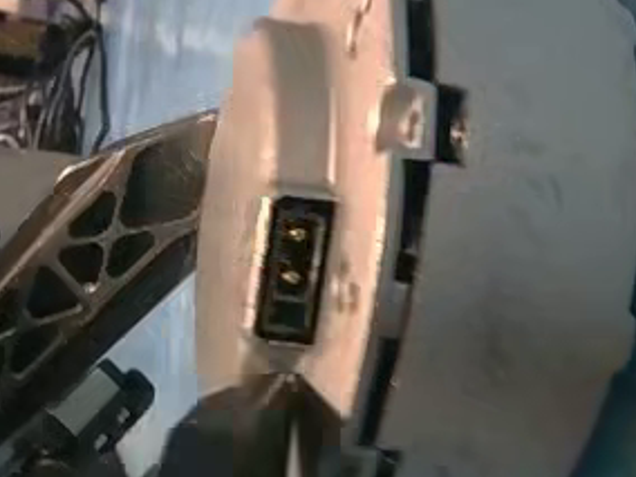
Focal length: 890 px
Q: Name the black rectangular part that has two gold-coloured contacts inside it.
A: An electrical connector socket
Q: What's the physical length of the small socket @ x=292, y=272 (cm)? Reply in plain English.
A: It's 1.7 cm long.
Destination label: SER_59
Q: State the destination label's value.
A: The destination label's value is SER_59.
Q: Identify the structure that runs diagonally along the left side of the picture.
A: It is a dark metallic arm or bracket with triangular cutouts.
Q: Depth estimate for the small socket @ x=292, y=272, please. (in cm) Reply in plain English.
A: I'd estimate 10.0 cm.
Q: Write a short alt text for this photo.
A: Close-up of a connector port on pale machinery
